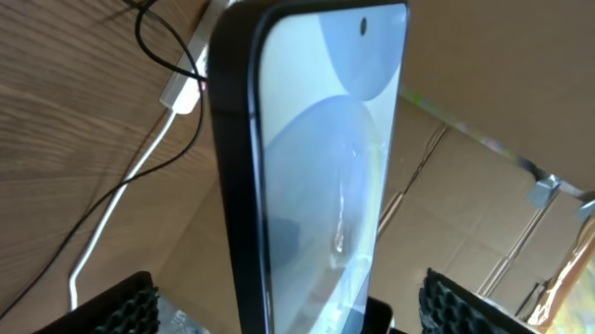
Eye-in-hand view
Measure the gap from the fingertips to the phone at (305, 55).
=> 71 millimetres
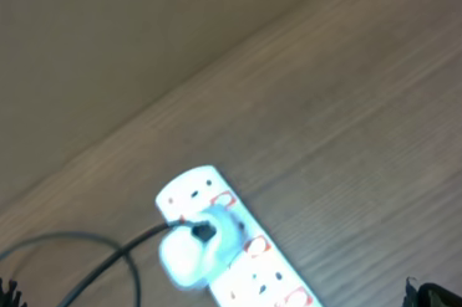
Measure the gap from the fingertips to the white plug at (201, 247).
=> 235 millimetres
